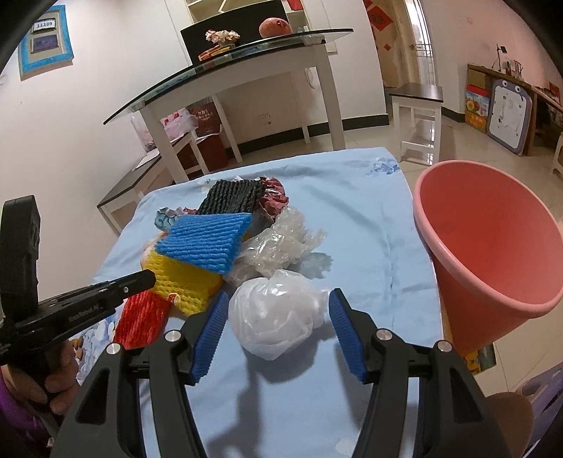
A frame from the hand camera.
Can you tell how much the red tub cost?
No, I can't tell its price from what I see.
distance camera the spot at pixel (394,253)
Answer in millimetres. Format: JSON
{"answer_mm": 175}
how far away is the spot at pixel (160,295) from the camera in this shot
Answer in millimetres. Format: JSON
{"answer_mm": 190}
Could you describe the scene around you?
I'm looking at a light blue surface with crumpled bags and cloth-like items in white, blue, yellow, black and red. A large red tub stands to the right, and a black gripper reaches in from the bottom of the view. Behind are a slanted glass-topped table, some stools and a framed picture on a pale wall.
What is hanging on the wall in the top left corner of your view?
It's a picture in a blue frame.
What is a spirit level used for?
It's used to check whether a surface is perfectly horizontal or vertical.
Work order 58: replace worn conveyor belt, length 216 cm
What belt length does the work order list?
The work order lists a belt length of 216 cm.
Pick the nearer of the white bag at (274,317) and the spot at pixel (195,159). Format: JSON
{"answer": "white bag at (274,317)"}
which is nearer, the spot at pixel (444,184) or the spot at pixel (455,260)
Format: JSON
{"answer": "spot at pixel (455,260)"}
